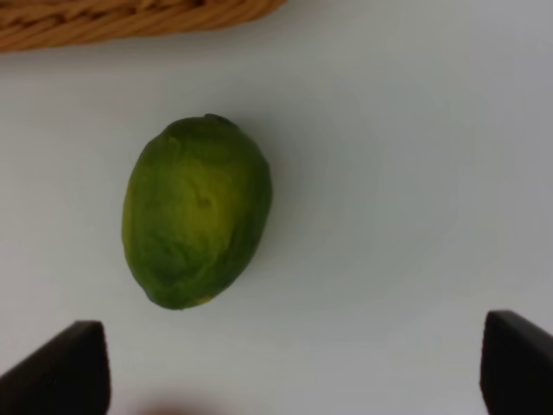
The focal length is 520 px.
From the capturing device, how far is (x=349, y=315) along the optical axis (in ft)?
0.879

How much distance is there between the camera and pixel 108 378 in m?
0.121

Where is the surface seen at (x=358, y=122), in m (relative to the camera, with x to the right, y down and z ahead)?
(0.044, -0.046, 0.273)

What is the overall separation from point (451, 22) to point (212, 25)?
0.134 meters

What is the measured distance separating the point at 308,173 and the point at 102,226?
4.41 inches

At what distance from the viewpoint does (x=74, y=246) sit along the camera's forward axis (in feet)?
0.907

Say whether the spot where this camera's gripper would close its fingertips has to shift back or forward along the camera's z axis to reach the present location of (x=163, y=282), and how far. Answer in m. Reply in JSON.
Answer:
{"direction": "forward", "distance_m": 0.094}

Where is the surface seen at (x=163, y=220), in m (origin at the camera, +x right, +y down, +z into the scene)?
(-0.045, 0.004, 0.212)

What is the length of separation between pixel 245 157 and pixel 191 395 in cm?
13.0

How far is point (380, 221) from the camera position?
0.884ft

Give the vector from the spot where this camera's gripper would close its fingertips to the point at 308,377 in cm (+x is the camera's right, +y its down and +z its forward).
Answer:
(1.2, 5.5, 14.8)

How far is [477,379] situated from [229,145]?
0.558 ft

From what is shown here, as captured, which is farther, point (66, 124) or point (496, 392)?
point (66, 124)

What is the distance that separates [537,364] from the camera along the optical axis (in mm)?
95

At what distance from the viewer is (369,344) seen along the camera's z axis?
10.50 inches

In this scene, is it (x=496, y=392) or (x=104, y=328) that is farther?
(x=104, y=328)

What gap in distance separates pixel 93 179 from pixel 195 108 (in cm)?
6.6

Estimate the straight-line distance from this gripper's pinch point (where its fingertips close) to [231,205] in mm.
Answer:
102

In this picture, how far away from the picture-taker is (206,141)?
0.720 ft

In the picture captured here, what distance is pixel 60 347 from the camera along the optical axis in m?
0.102

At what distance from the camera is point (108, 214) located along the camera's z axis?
0.276 meters

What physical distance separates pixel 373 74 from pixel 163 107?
11.2cm

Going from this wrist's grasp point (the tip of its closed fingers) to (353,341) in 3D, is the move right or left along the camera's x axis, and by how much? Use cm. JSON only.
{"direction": "right", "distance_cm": 3.6}

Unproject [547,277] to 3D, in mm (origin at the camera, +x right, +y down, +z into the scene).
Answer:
(137, 33, 264)
